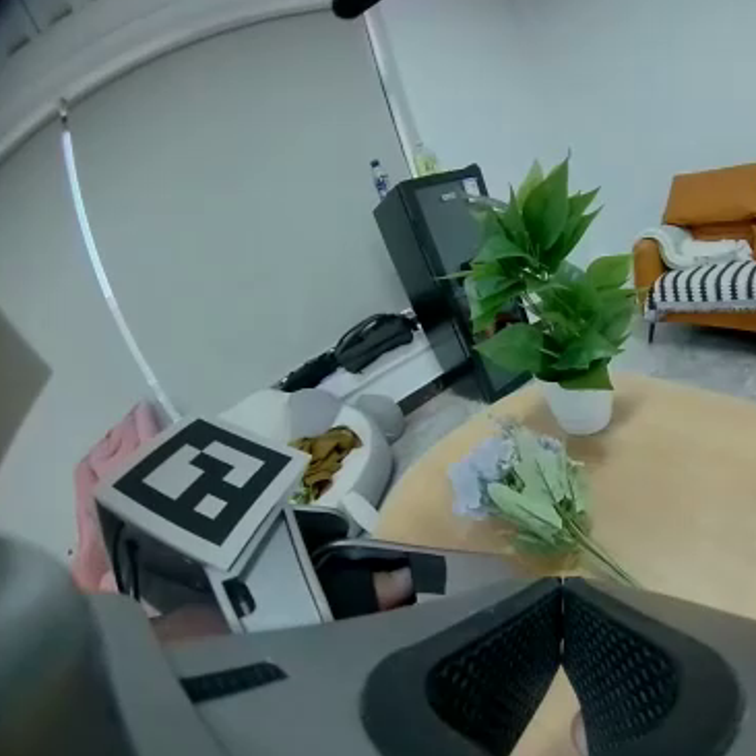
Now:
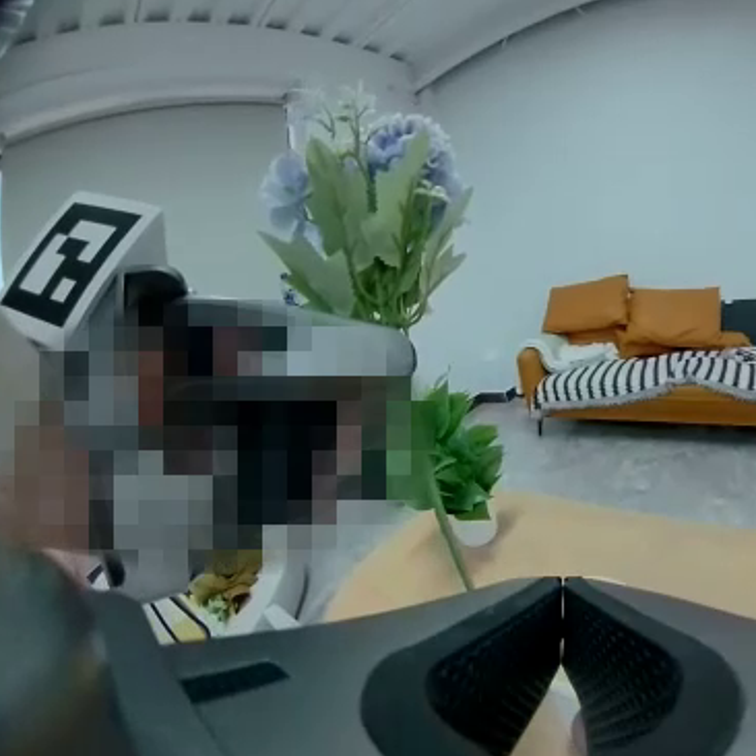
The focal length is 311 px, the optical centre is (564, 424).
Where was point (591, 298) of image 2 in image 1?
[723, 187]
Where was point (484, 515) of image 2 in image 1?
[604, 382]
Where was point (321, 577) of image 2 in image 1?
[406, 461]
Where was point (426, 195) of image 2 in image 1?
moved
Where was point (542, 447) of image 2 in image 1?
[652, 354]
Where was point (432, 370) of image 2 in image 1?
hidden
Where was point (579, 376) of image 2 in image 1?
[705, 275]
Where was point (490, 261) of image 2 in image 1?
[602, 148]
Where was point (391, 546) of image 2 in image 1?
[474, 427]
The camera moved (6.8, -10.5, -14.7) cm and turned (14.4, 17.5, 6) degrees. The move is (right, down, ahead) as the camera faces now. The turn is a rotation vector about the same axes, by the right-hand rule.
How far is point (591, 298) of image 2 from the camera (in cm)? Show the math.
Same point in image 1: (723, 187)
Lens distortion: too large to triangulate
Depth ≈ 179.9 cm
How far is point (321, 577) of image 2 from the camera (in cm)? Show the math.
Same point in image 1: (406, 461)
Lens distortion: too large to triangulate
Depth ≈ 110.0 cm
